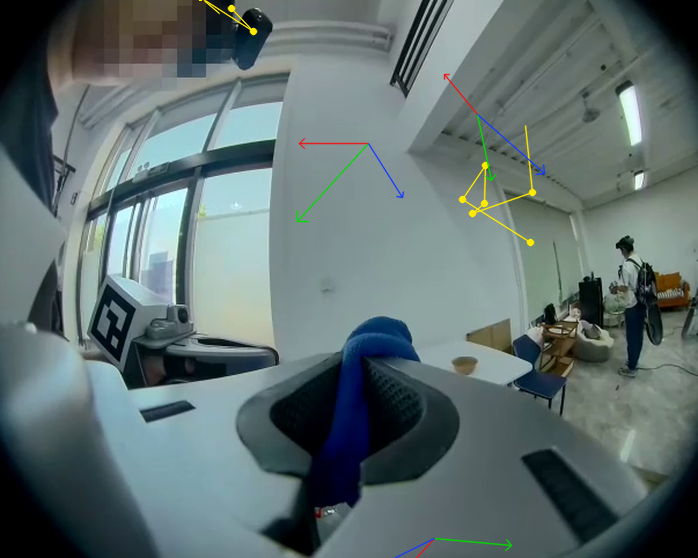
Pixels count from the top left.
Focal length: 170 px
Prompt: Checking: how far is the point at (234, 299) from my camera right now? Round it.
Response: 1.3 m

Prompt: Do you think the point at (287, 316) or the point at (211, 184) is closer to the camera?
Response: the point at (287, 316)

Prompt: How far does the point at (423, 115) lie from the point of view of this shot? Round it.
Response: 0.9 m

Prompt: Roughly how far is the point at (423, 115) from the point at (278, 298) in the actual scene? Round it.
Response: 1.7 m

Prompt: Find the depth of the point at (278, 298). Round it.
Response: 1.1 m

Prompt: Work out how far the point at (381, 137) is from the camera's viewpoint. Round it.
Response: 1.3 m

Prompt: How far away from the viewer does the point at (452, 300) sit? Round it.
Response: 1.3 m

